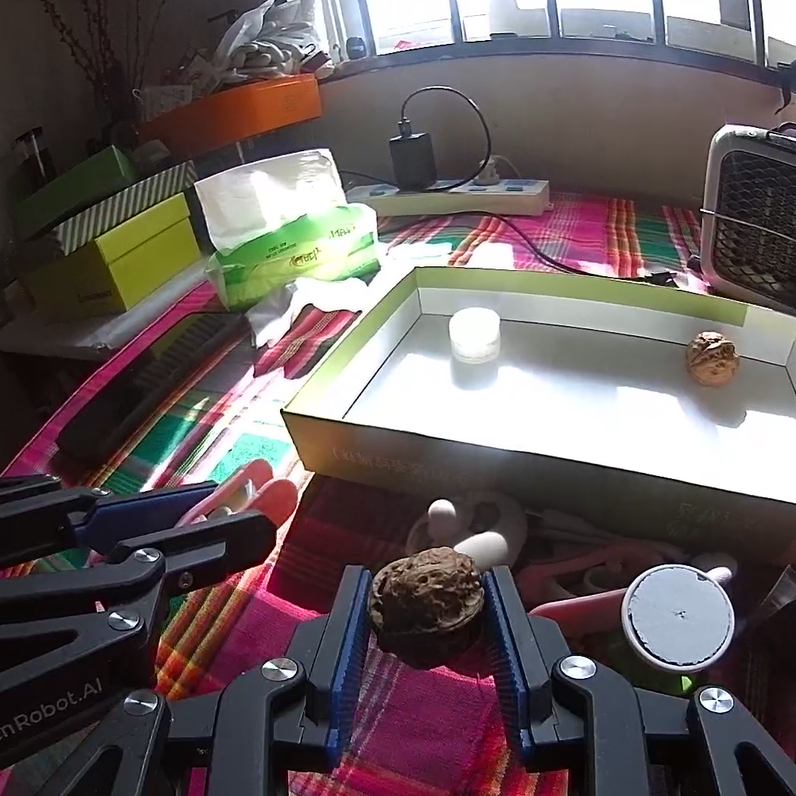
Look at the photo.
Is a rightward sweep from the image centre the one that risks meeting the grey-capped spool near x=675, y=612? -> yes
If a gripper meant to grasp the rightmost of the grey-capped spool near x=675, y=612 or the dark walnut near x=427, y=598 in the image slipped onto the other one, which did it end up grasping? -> the dark walnut
